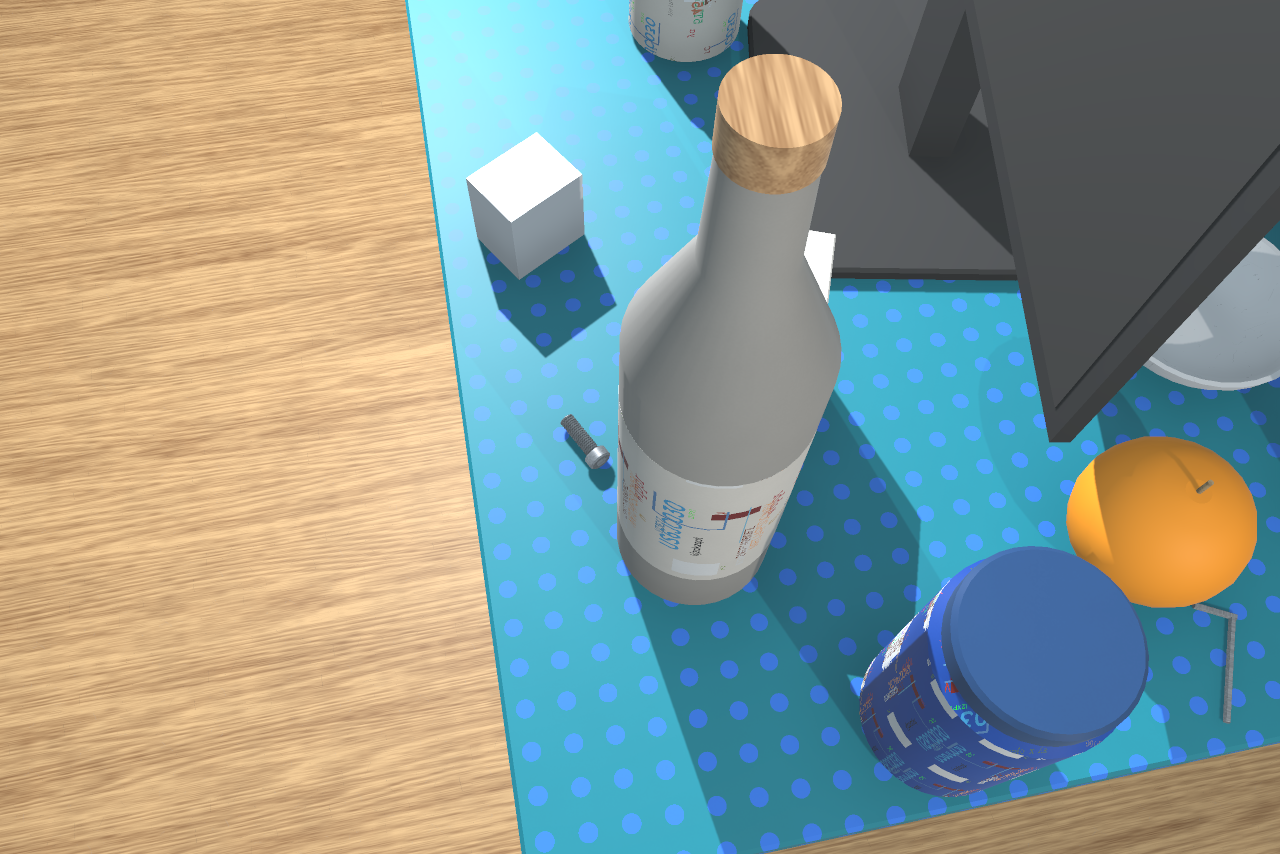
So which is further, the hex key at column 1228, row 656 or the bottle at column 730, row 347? The hex key
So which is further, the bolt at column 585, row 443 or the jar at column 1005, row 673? The bolt
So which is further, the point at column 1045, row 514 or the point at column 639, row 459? The point at column 1045, row 514
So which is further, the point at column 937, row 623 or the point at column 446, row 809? The point at column 446, row 809
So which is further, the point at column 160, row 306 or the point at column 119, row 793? The point at column 160, row 306
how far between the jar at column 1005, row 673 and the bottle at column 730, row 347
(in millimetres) 150 millimeters
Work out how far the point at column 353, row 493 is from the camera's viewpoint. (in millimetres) 1409 millimeters
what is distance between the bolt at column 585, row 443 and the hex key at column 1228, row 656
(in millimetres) 329 millimeters
